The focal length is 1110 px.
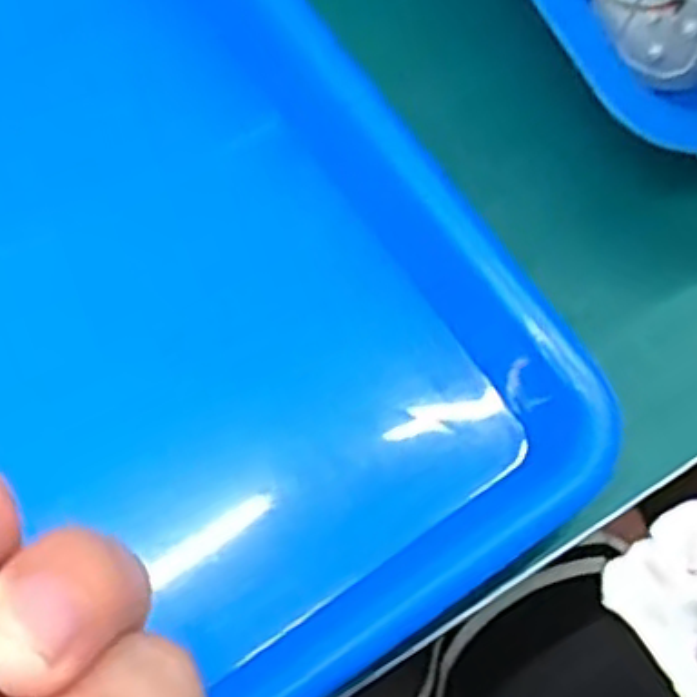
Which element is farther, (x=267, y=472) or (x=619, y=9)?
(x=267, y=472)

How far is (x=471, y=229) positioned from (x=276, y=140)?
78mm

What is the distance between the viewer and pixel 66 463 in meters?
0.42

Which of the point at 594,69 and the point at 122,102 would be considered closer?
the point at 594,69

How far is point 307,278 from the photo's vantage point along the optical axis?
1.240ft

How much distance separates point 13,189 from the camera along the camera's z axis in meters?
0.40

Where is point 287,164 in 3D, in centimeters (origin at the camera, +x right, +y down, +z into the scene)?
(-2.0, -6.0, 37.0)

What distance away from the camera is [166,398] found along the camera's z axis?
0.41 meters

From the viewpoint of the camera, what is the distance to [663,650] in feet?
0.83

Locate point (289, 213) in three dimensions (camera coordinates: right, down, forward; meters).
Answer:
(-0.020, -0.045, 0.374)

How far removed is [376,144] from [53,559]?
223 mm

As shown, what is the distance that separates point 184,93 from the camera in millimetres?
380

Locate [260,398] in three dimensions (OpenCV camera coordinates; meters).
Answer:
(-0.032, 0.018, 0.400)

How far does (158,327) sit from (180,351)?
1.2cm

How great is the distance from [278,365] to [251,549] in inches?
2.84

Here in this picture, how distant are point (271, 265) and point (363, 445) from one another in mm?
70

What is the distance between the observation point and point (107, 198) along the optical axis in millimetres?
399

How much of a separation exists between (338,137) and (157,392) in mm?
122

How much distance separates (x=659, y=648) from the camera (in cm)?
25.3

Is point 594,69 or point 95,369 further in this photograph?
point 95,369

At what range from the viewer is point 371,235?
35.8cm
